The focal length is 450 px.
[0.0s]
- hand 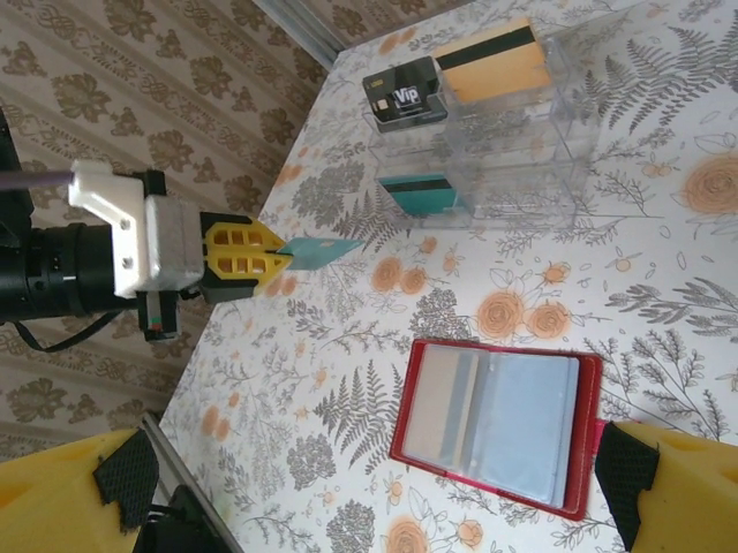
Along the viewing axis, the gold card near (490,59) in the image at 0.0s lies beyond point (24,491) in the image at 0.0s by 10.8 inches.
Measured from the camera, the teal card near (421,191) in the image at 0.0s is 17.3 inches away.
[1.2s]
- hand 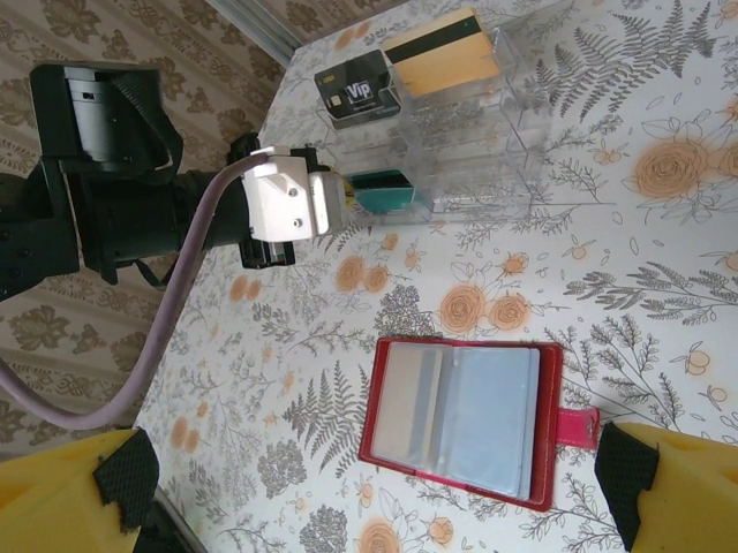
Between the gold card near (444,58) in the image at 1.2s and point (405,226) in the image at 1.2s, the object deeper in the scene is point (405,226) in the image at 1.2s.
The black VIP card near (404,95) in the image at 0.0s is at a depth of 16.5 inches.
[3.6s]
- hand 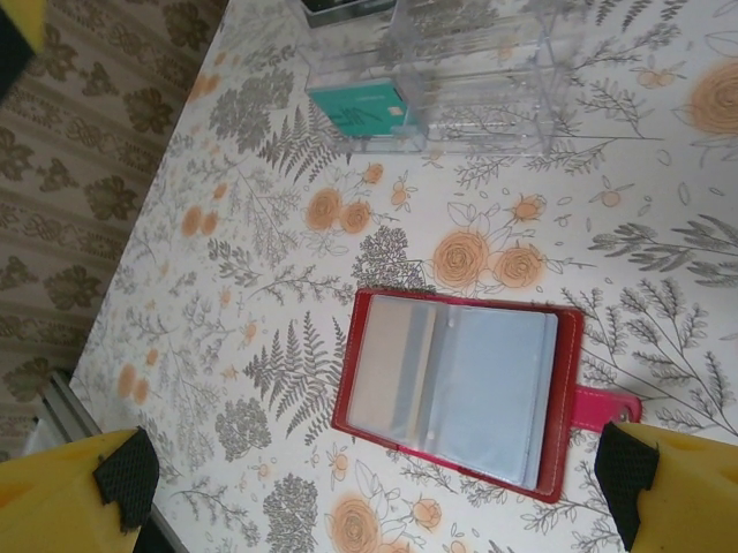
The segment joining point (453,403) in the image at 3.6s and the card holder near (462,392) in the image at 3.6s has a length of 0.4 inches.
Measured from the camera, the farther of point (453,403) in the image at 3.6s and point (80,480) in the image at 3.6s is point (453,403) in the image at 3.6s.
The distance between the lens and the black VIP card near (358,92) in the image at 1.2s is 16.2 inches.
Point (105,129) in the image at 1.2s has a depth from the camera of 10.1 inches.
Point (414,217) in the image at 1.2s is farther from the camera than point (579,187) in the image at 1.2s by 4.1 inches.
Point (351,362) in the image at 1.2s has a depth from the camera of 16.8 inches.
